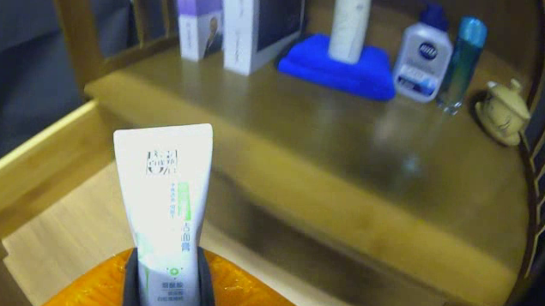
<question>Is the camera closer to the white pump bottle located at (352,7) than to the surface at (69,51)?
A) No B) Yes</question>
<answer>A) No</answer>
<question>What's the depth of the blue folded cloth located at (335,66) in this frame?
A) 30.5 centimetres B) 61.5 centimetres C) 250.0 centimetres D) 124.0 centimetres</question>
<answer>A) 30.5 centimetres</answer>
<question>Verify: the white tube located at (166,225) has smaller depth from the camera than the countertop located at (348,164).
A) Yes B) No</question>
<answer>A) Yes</answer>
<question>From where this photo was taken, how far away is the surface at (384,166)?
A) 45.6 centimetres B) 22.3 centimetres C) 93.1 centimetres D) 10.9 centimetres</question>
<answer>B) 22.3 centimetres</answer>
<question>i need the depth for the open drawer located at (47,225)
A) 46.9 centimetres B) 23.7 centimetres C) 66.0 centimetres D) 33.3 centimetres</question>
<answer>B) 23.7 centimetres</answer>
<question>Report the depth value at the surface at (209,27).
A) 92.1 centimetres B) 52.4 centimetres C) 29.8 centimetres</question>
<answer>C) 29.8 centimetres</answer>
